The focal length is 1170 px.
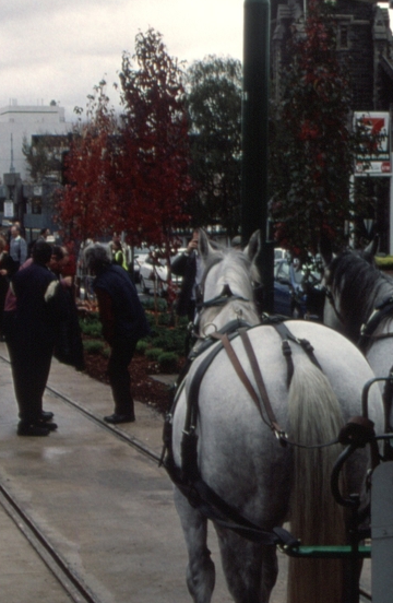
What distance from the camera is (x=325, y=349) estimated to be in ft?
15.4

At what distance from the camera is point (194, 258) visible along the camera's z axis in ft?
23.9

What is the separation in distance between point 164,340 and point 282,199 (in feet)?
12.6

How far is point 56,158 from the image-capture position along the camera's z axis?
181 ft

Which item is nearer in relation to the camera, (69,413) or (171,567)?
(171,567)

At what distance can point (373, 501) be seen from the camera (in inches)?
134

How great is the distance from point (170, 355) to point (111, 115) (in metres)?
15.7

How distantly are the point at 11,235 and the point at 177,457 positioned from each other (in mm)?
17512

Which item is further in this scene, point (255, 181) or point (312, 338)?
point (255, 181)

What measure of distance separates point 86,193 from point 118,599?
20.9 meters

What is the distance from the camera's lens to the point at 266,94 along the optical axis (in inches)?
298

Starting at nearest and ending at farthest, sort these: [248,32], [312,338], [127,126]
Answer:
[312,338], [248,32], [127,126]

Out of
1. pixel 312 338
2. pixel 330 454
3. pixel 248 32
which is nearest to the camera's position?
pixel 330 454

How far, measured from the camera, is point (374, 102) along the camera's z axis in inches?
1444

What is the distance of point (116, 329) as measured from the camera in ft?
35.6

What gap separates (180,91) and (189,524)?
1673cm

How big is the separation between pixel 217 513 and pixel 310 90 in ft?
34.1

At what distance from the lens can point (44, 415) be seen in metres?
11.4

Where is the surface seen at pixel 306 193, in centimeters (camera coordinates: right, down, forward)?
(132, -130, 1409)

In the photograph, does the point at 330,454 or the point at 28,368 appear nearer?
the point at 330,454

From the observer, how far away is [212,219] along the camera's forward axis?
4357cm

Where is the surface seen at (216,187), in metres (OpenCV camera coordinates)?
(0.85, -4.82, 49.26)

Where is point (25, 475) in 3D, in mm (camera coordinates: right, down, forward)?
(-1350, 1371, 9299)
